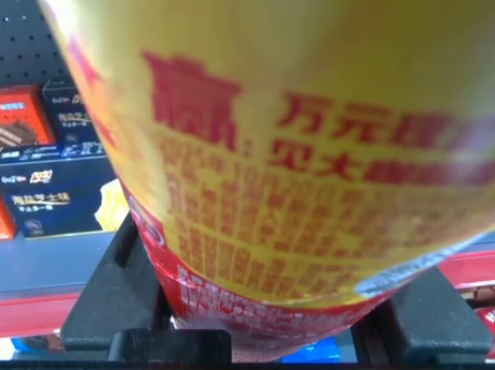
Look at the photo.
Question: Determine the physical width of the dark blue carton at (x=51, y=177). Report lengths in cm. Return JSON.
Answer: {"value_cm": 10.0}

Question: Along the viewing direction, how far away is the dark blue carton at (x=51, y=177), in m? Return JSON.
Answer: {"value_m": 0.346}

